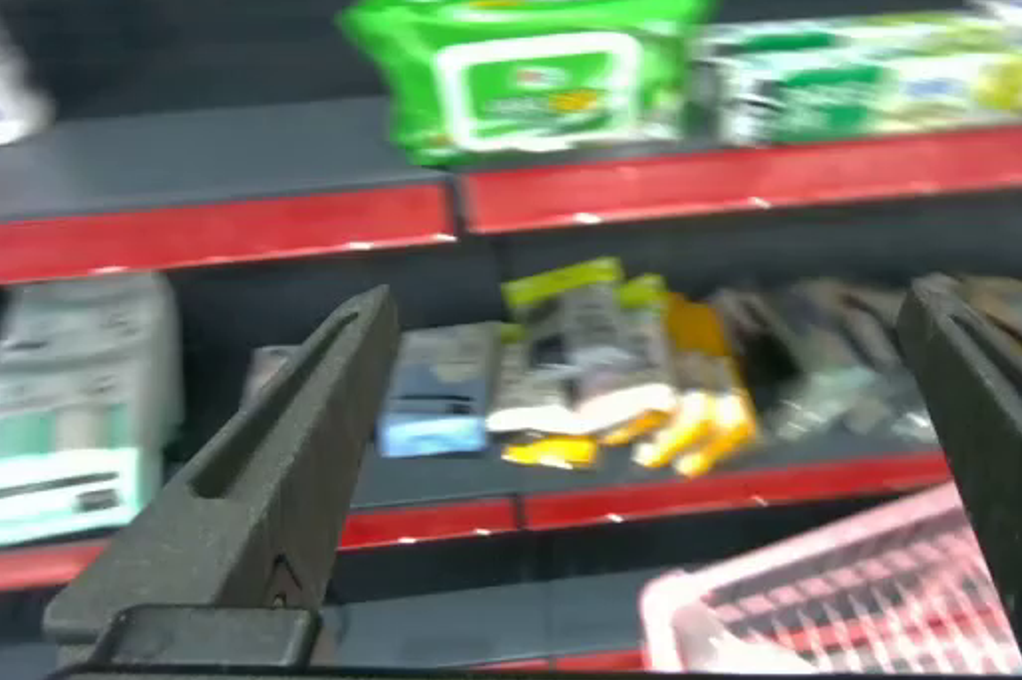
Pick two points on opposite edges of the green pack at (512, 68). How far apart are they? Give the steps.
True span: about 18.5 cm
Opposite edges: (385, 75), (687, 59)
Apparent span = sqrt((687 - 385)^2 + (75 - 59)^2) = 302 px
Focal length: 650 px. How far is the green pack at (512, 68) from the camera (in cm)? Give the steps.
Distance from the camera = focal length * true span / apparent span = 650 * 18.5 / 302 = 39.8 cm
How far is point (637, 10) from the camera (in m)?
0.379
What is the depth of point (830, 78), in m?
0.423
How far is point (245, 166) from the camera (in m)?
0.463
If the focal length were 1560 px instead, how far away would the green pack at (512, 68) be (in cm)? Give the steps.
Distance from the camera = focal length * true span / apparent span = 1560 * 18.5 / 302 = 95.6 cm
